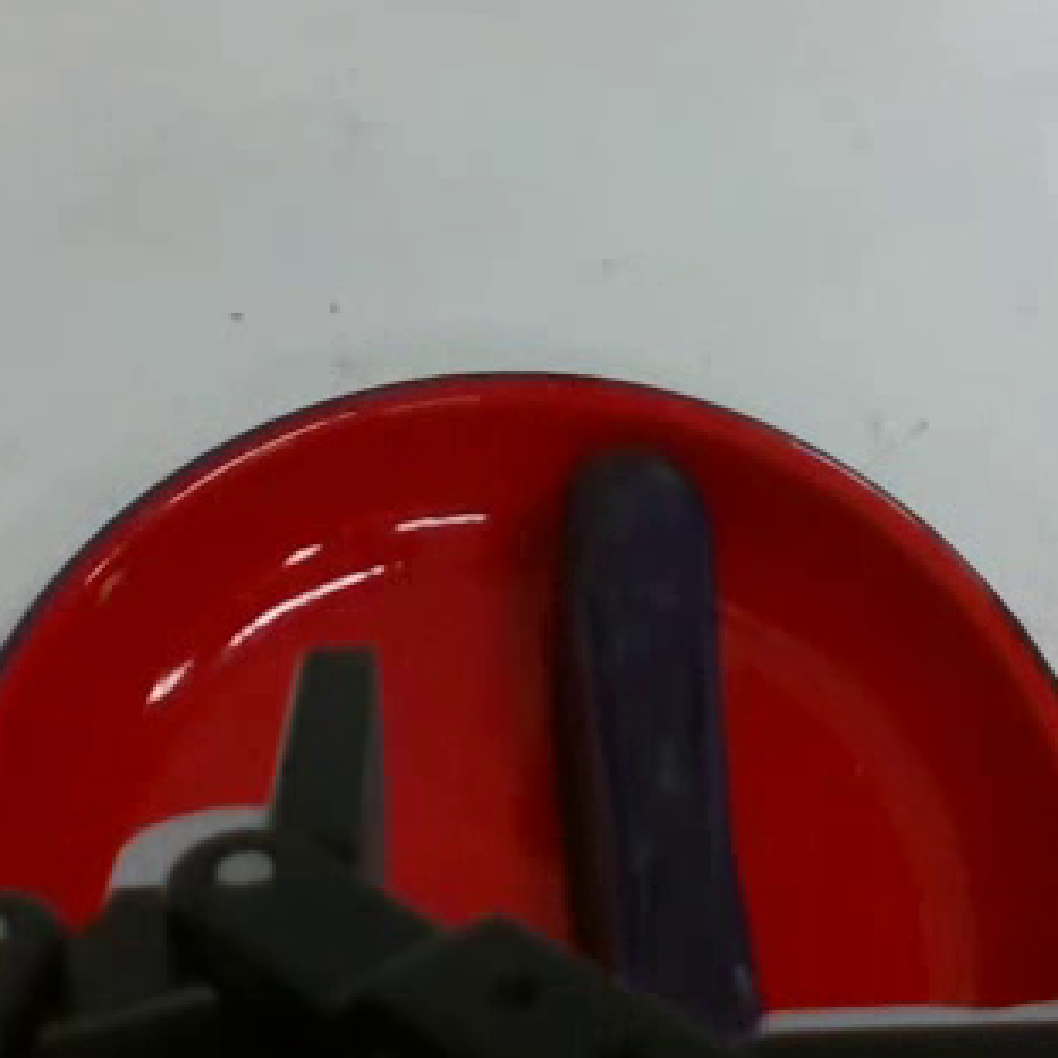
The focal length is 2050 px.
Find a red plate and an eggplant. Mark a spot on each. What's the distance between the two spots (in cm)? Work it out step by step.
Red plate: pixel (940, 753), depth ≈ 45.1 cm
Eggplant: pixel (651, 705), depth ≈ 42.8 cm
Difference in the image plane ≈ 6.6 cm
Depth difference = 45.1 − 42.8 = 2.3 cm
Total distance = √(difference in the image plane² + depth difference²) = √(6.6² + 2.3²) = 7.0 cm
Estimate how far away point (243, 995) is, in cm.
12.7
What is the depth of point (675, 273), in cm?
54.8
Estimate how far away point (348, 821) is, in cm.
14.5
